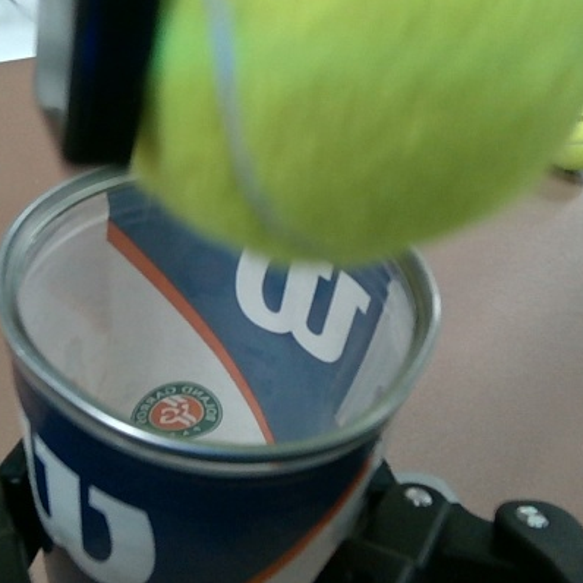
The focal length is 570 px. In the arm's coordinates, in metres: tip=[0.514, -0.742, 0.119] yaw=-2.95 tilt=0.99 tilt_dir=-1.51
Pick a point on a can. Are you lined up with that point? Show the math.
Can: pixel (211, 390)
Spot straight below the gripper: (204, 453)
Offset right in the picture: about -0.001 m
Offset up in the picture: about 0.010 m
Picture right, in the arm's axes = (cos(yaw), sin(yaw)) = (cos(-2.95), sin(-2.95)) = (-0.982, -0.190)
Picture up, in the arm's axes = (-sin(yaw), cos(yaw)) = (0.190, -0.982)
Move = offset right * picture right + offset up * picture up = -0.001 * (-0.982, -0.190) + 0.010 * (0.190, -0.982) = (0.003, -0.010) m
New position = tip + move = (0.514, -0.742) + (0.003, -0.010) = (0.517, -0.752) m
Length of the move = sqrt(0.003^2 + (-0.010)^2) = 0.010 m
Lined up (within 0.02 m)? 0.010 < 0.02, so yes
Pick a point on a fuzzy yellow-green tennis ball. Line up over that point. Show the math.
Fuzzy yellow-green tennis ball: pixel (380, 50)
Spot straight below the gripper: (204, 453)
Offset right in the picture: about 0.002 m
Offset up in the picture: about -0.027 m, after correcting for the viewing angle (in raw pixels, the point is above the landing spot)
Picture right, in the arm's axes = (cos(yaw), sin(yaw)) = (cos(-2.95), sin(-2.95)) = (-0.982, -0.190)
Picture up, in the arm's axes = (-sin(yaw), cos(yaw)) = (0.190, -0.982)
Move = offset right * picture right + offset up * picture up = 0.002 * (-0.982, -0.190) + (-0.027) * (0.190, -0.982) = (-0.007, 0.026) m
New position = tip + move = (0.514, -0.742) + (-0.007, 0.026) = (0.507, -0.716) m
Length of the move = sqrt((-0.007)^2 + 0.026^2) = 0.027 m
Lined up to begin with (within 0.02 m)? 0.027 >= 0.02, so no
